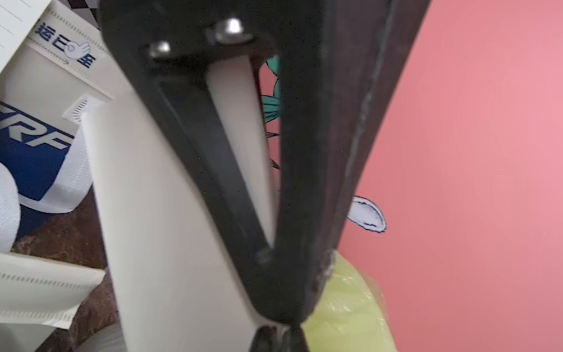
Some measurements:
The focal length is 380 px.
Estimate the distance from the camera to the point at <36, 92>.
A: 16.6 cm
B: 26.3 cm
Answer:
B
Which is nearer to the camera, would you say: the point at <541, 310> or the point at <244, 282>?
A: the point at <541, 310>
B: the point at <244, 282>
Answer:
B
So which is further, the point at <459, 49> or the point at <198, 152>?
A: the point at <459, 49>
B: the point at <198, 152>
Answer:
A
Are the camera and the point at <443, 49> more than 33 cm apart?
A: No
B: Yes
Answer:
B
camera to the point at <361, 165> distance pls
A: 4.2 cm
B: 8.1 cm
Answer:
B
